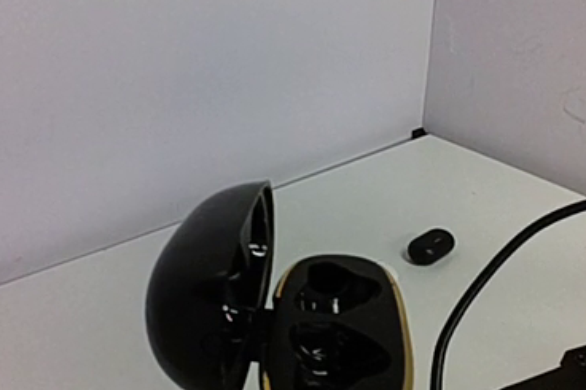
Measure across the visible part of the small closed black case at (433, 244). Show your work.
Real size ≈ 6.4 cm
Edges: (407, 261), (451, 234)
Size in pixels = √((451 - 407)² + (261 - 234)²) = 52 px
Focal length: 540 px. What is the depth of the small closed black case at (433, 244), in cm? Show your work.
Depth = focal length × real size / size in pixels = 540 × 6.4 / 52 = 66.5 cm
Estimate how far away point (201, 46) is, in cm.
66.1
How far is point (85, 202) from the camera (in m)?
0.618
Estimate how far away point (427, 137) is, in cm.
100.1
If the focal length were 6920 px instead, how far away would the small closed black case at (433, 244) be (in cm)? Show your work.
Depth = focal length × real size / size in pixels = 6920 × 6.4 / 52 = 851.7 cm
